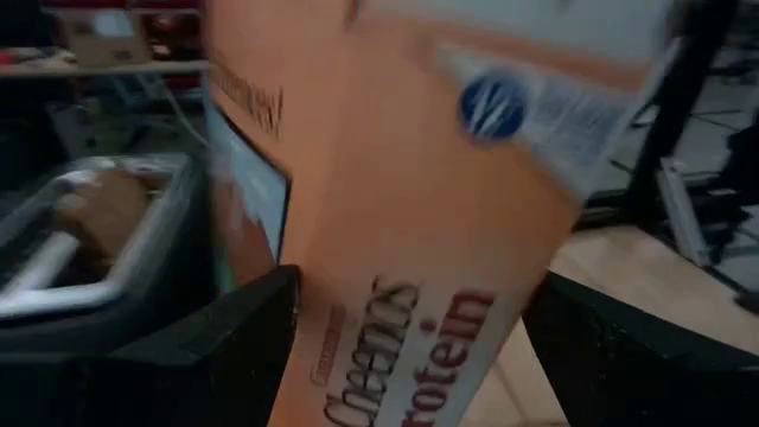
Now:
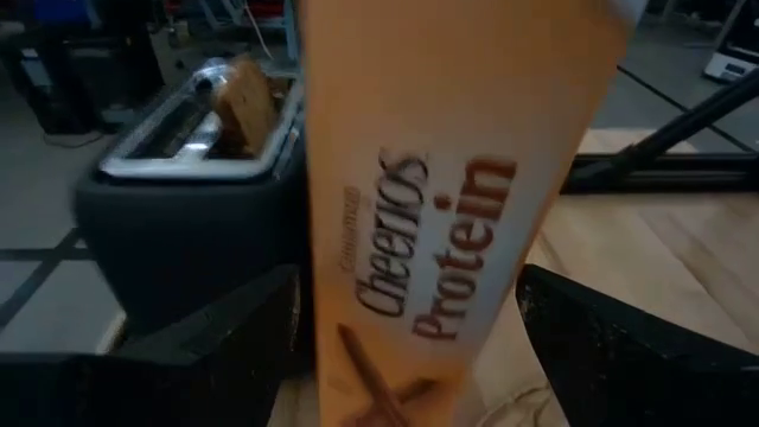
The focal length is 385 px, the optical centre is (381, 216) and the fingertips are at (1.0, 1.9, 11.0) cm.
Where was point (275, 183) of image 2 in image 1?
[134, 300]
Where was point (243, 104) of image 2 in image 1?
[103, 215]
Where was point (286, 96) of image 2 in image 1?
[162, 192]
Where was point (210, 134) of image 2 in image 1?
[57, 259]
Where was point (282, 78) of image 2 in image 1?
[159, 174]
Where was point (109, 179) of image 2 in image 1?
out of view
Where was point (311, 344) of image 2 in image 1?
out of view
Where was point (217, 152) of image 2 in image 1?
[74, 272]
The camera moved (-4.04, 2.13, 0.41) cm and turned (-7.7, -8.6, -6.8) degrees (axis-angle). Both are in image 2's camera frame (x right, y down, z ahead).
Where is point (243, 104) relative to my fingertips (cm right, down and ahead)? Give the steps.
Same point in image 1: (103, 215)
Lens distortion: small
Corrected for the turn = (103, 215) rotated by (7.7, 8.6, 6.8) degrees = (184, 138)
Parallax in x = 184 - 243 = -59 px
Pixels from centre = 184 - 381 = -197 px
Depth = (focal length * move right - pixels from centre * move ahead) / parallax = (385 * (-4.04) - (-197) * 0.41) / (-59) = (-1555.4 - (-80.77)) / (-59) = -1474.63 / (-59) = 25.0 cm
Right of the camera = (x - centre x) * depth / focal length = (243 - 381) * 25.0 / 385 = -9.0 cm
Down from the camera = (y - centre y) * depth / focal length = (104 - 216) * 25.0 / 385 = -7.3 cm
Offset = (right, down, depth) - fingertips = (-9.0, -7.3, 25.0) - (1.0, 1.9, 11.0) = (-10.0, -9.2, 14.0) cm
If I closed now, would that point be between the fingertips? no
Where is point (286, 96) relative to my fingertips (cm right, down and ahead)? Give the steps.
Same point in image 1: (162, 192)
Lens distortion: small
Corrected for the turn = (162, 192) rotated by (7.7, 8.6, 6.8) degrees = (236, 121)
Parallax in x = 236 - 286 = -50 px
Pixels from centre = 236 - 381 = -145 px
Depth = (focal length * move right - pixels from centre * move ahead) / parallax = (385 * (-4.04) - (-145) * 0.41) / (-50) = (-1555.4 - (-59.45)) / (-50) = -1495.95 / (-50) = 29.9 cm
Right of the camera = (x - centre x) * depth / focal length = (286 - 381) * 29.9 / 385 = -7.4 cm
Down from the camera = (y - centre y) * depth / focal length = (96 - 216) * 29.9 / 385 = -9.3 cm
Offset = (right, down, depth) - fingertips = (-7.4, -9.3, 29.9) - (1.0, 1.9, 11.0) = (-8.4, -11.2, 18.9) cm
If I closed now, would that point be between the fingertips? no
